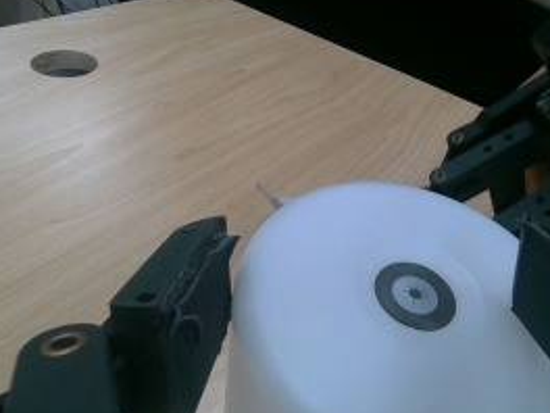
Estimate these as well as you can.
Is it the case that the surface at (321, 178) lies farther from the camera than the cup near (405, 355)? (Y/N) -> Y
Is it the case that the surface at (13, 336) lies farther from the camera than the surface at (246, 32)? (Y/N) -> N
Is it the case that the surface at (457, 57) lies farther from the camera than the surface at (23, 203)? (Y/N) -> Y
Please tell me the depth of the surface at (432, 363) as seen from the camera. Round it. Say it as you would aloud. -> eight centimetres
